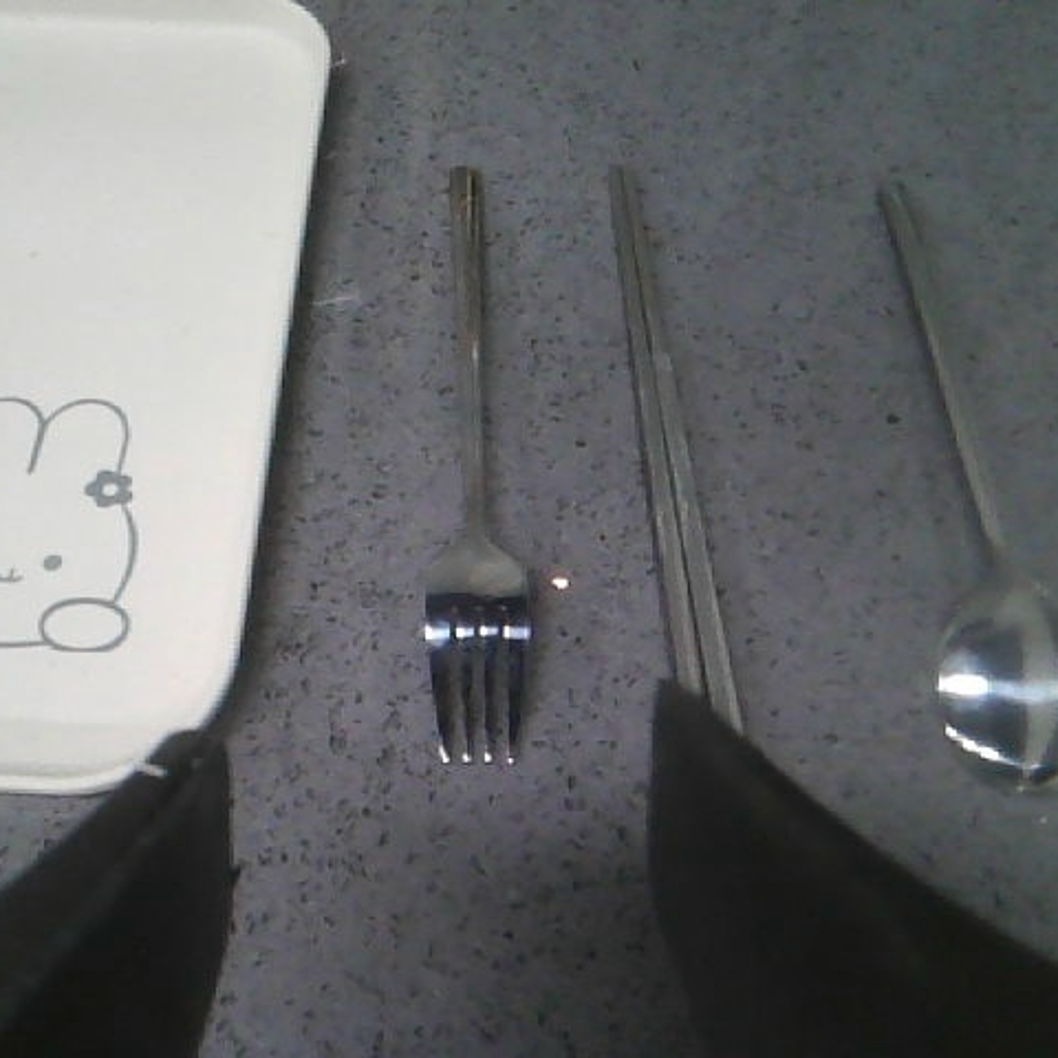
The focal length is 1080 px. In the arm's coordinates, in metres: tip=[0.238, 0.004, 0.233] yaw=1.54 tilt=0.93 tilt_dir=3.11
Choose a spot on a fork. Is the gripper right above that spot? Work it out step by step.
Fork: pixel (479, 585)
Spot straight below the gripper: (454, 991)
Offset right in the image ≈ 0.008 m
Offset up in the image ≈ 0.086 m
Image right, in the arm's axes = (cos(yaw), sin(yaw)) = (cos(1.54), sin(1.54)) = (0.031, 1.000)
Image up, in the arm's axes = (-sin(yaw), cos(yaw)) = (-1.000, 0.031)
Move = offset right × image right + offset up × image up = 0.008 × (0.031, 1.000) + 0.086 × (-1.000, 0.031) = (-0.086, 0.011) m
Target = tip + move = (0.238, 0.004) + (-0.086, 0.011) = (0.152, 0.015) m
Distance to move = √((-0.086)² + 0.011²) = 0.087 m
Lined up (within 0.02 m)? 0.087 ≥ 0.02, so no
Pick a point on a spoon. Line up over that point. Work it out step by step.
Spoon: pixel (1017, 671)
Spot straight below the gripper: (454, 991)
Offset right in the image ≈ 0.131 m
Offset up in the image ≈ 0.066 m
Image right, in the arm's axes = (cos(yaw), sin(yaw)) = (cos(1.54), sin(1.54)) = (0.031, 1.000)
Image up, in the arm's axes = (-sin(yaw), cos(yaw)) = (-1.000, 0.031)
Move = offset right × image right + offset up × image up = 0.131 × (0.031, 1.000) + 0.066 × (-1.000, 0.031) = (-0.062, 0.133) m
Target = tip + move = (0.238, 0.004) + (-0.062, 0.133) = (0.176, 0.137) m
Distance to move = √((-0.062)² + 0.133²) = 0.147 m
Already lined up (within 0.02 m)? 0.147 ≥ 0.02, so no
